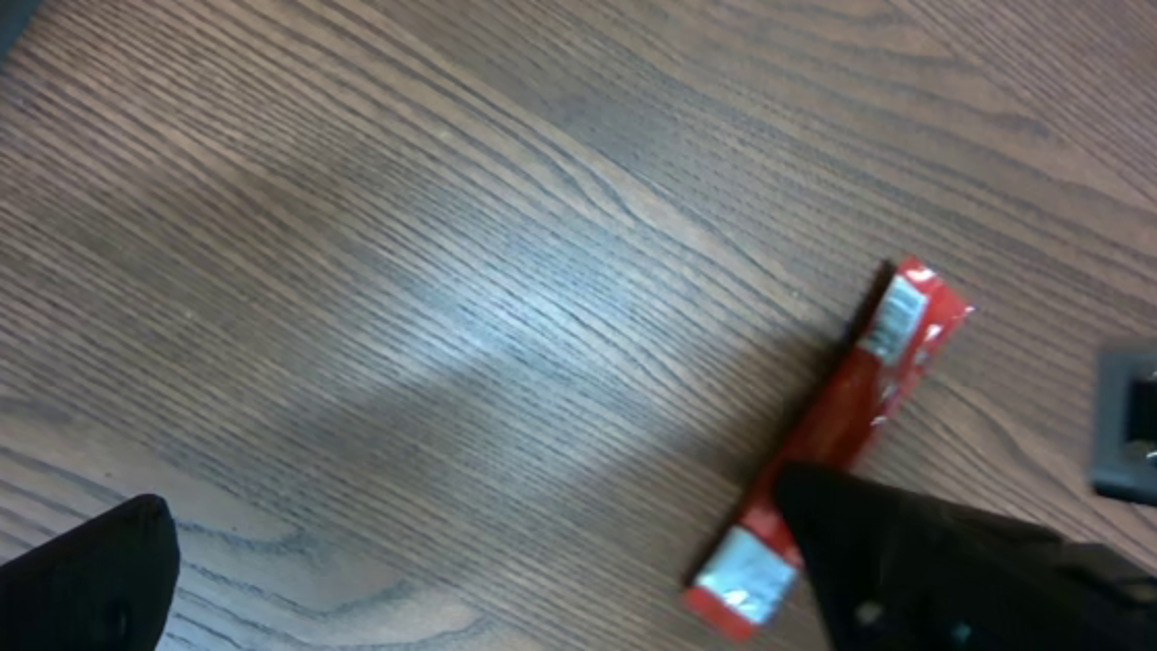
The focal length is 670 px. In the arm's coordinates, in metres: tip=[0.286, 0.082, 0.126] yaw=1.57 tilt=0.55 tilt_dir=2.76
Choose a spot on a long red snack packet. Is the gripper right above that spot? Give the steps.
Long red snack packet: pixel (751, 571)
Where the gripper would land: (427, 416)
Error right in the image ≈ 0.120 m
Error up in the image ≈ -0.059 m
Image right, in the arm's axes = (cos(yaw), sin(yaw)) = (cos(1.57), sin(1.57)) = (0.001, 1.000)
Image up, in the arm's axes = (-sin(yaw), cos(yaw)) = (-1.000, 0.001)
Move = error right × image right + error up × image up = 0.120 × (0.001, 1.000) + (-0.059) × (-1.000, 0.001) = (0.059, 0.120) m
Goal = tip + move = (0.286, 0.082) + (0.059, 0.120) = (0.345, 0.202) m
Length of the move = √(0.059² + 0.120²) = 0.134 m
Lined up (within 0.02 m)? 0.134 ≥ 0.02, so no
